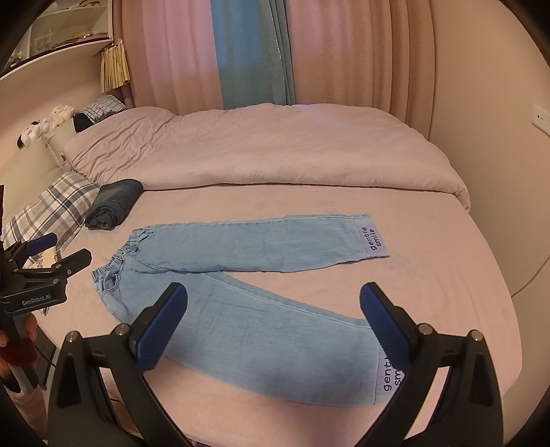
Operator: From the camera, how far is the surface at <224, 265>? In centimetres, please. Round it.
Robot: 40 centimetres
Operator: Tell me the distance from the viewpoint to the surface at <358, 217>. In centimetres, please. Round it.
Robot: 49 centimetres
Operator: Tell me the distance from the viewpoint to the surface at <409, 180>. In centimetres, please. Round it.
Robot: 55 centimetres
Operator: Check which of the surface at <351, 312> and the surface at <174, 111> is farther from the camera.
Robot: the surface at <174, 111>
